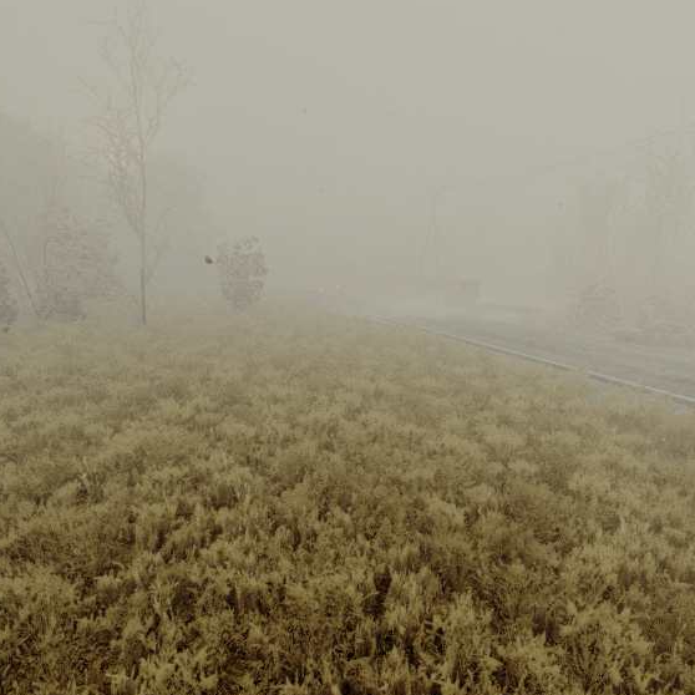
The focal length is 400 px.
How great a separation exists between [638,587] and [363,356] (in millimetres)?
9796

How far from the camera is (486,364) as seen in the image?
12555 millimetres

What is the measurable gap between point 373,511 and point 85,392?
23.6 feet

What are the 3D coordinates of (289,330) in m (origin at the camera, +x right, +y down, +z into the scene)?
(-2.62, -0.80, 18.46)

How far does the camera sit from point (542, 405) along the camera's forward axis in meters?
8.76

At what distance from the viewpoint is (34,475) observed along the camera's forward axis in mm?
5547

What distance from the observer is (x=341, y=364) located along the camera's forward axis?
501 inches

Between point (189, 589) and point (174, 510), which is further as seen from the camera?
point (174, 510)

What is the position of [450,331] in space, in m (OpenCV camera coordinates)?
(5.30, -0.82, 20.16)

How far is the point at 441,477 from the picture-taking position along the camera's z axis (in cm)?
580

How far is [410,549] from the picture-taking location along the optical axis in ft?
15.0

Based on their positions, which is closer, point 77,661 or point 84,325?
point 77,661

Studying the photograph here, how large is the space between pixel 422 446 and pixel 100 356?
11.5 meters

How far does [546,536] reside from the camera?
4699 mm

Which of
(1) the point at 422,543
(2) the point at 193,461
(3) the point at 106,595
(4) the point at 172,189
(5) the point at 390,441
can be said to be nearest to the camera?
(3) the point at 106,595

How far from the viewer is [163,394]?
9171mm

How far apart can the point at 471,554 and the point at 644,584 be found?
80.5 inches

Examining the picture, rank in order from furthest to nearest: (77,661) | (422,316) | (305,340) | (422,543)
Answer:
(422,316) > (305,340) > (422,543) > (77,661)

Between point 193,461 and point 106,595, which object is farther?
point 193,461

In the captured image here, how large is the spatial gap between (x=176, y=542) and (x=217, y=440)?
10.3ft
